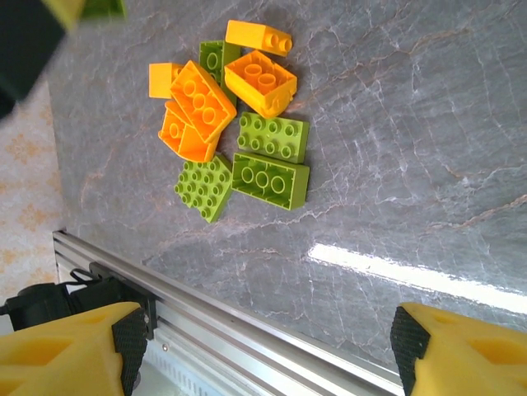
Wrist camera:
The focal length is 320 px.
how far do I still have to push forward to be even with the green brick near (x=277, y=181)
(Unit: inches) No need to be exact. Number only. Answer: 6
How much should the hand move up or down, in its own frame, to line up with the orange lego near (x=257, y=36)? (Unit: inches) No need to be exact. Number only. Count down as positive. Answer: -3
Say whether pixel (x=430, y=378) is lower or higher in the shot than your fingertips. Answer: Lower.
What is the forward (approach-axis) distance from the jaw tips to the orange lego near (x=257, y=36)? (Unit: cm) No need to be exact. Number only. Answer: 18
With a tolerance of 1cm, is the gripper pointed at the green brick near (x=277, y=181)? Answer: No.
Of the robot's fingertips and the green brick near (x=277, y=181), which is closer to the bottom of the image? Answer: The robot's fingertips.
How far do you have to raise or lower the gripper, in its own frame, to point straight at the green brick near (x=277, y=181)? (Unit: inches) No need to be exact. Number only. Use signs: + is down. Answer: 1
